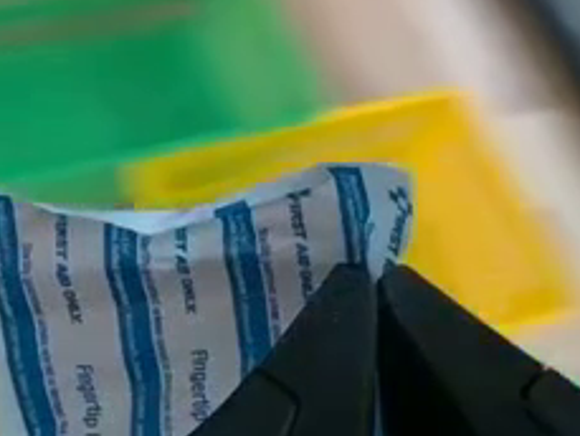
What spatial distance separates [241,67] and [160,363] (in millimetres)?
284

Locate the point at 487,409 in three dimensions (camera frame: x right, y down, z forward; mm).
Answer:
(17, 16, 71)

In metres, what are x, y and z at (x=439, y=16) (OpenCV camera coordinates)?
(0.088, -0.119, 0.480)

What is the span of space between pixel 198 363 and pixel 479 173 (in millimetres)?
260

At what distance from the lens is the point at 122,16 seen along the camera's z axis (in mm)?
394

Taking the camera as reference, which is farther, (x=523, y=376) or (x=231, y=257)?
(x=231, y=257)

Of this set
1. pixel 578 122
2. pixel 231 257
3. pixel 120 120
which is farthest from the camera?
pixel 578 122

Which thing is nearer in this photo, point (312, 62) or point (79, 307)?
point (79, 307)

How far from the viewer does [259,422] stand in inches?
2.67

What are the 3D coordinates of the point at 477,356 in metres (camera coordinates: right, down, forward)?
(0.019, 0.014, 0.082)

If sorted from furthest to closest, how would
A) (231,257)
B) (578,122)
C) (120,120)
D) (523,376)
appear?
1. (578,122)
2. (120,120)
3. (231,257)
4. (523,376)

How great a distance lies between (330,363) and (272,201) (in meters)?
0.044

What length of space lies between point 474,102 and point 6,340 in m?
0.371

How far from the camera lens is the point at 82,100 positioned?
1.259ft

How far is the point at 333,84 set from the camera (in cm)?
43.0

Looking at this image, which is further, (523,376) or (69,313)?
(69,313)

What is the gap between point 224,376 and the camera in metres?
0.127

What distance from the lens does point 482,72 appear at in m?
0.471

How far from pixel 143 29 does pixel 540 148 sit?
226mm

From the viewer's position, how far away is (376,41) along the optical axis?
1.496 ft

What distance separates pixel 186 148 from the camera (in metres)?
0.322

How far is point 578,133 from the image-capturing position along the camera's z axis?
46.8 centimetres

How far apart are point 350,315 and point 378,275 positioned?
1.8cm
